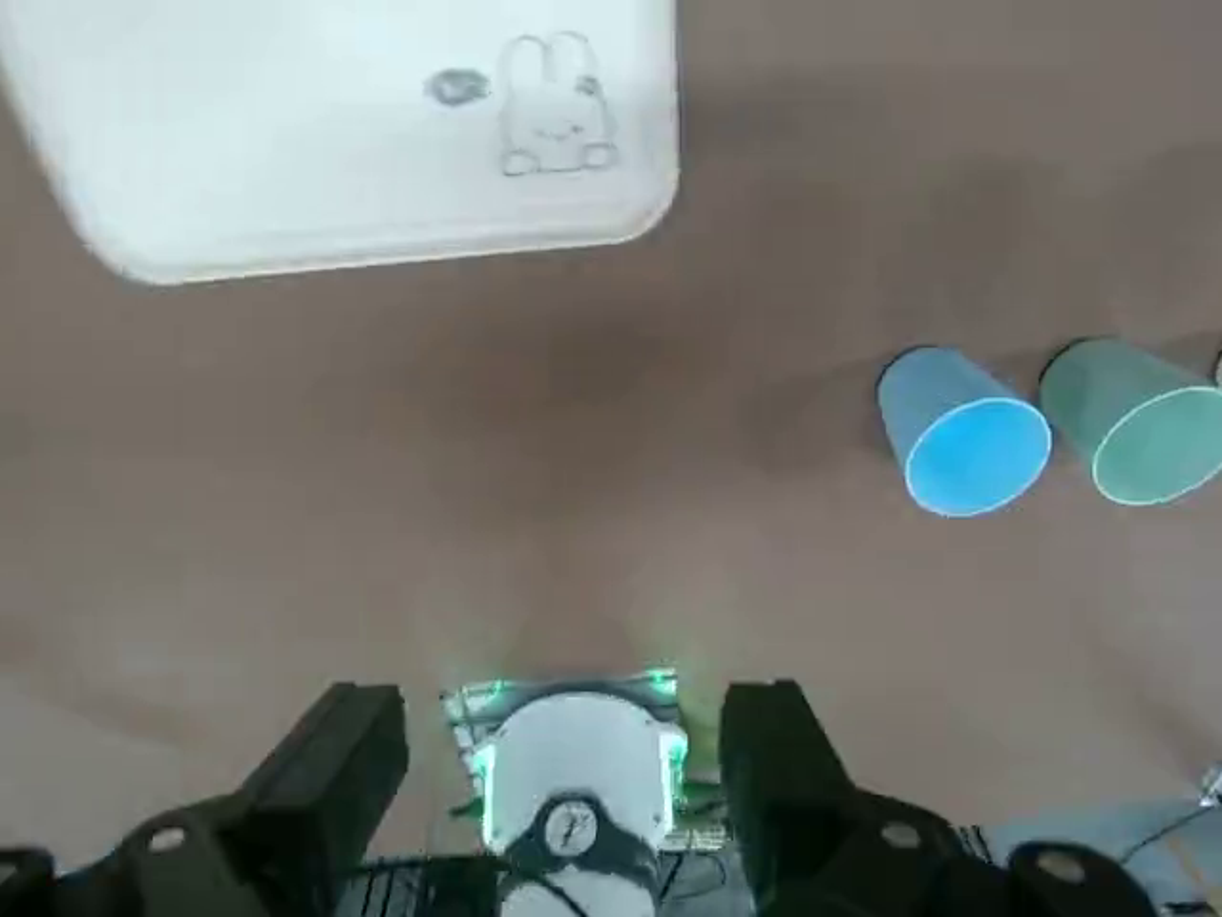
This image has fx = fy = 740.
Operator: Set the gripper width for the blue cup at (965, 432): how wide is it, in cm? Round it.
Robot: 7
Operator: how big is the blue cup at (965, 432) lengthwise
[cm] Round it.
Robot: 10
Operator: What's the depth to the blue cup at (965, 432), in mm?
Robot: 437
